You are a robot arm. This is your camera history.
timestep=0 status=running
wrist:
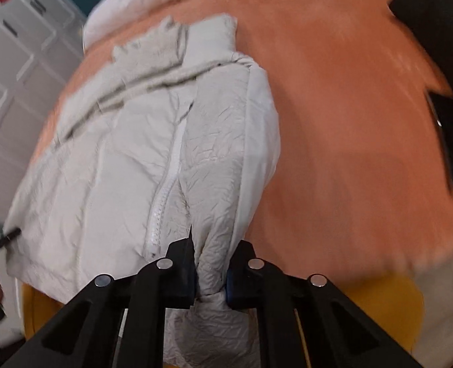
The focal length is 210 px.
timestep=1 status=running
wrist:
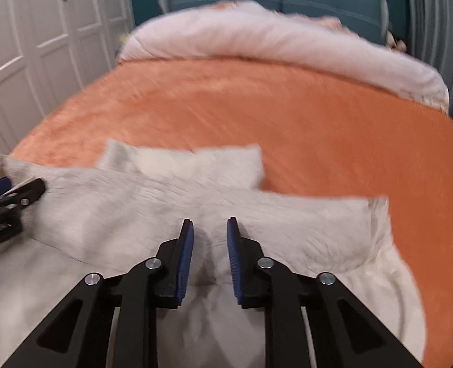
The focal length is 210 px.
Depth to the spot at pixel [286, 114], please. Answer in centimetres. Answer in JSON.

{"value_cm": 39.0}

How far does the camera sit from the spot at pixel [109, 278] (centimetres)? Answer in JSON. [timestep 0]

{"value_cm": 6.7}

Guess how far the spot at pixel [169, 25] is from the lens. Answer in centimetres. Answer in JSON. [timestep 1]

{"value_cm": 66.5}

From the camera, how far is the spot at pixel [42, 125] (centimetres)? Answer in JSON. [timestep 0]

{"value_cm": 97.2}

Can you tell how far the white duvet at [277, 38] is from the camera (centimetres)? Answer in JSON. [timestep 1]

{"value_cm": 59.5}

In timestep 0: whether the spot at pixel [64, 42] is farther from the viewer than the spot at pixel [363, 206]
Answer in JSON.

{"value": true}

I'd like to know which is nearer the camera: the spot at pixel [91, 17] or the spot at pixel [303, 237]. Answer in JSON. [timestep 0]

{"value": "spot at pixel [303, 237]"}

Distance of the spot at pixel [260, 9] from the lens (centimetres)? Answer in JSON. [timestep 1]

{"value_cm": 87.4}

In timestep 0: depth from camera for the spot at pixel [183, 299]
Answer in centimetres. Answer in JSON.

{"value_cm": 6.9}

